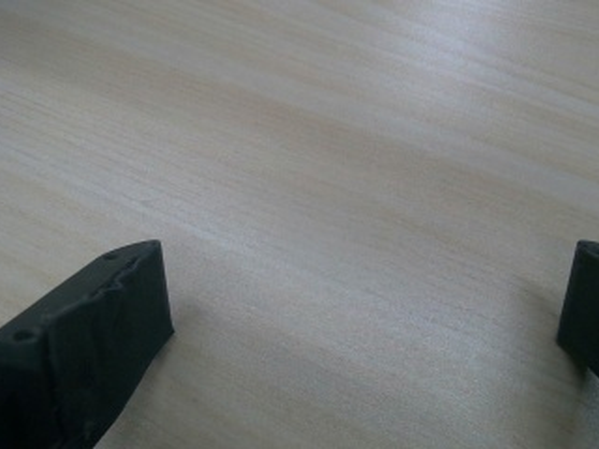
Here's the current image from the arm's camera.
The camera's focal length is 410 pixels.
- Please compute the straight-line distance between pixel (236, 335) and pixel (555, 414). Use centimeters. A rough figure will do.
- approx. 8 centimeters
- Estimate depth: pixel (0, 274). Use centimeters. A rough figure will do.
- approx. 11 centimeters
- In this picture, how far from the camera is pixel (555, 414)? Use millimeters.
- approx. 90 millimeters
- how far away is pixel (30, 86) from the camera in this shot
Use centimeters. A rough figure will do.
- approx. 14 centimeters
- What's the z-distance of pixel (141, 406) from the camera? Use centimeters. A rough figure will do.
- approx. 10 centimeters
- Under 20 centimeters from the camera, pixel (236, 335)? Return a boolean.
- true
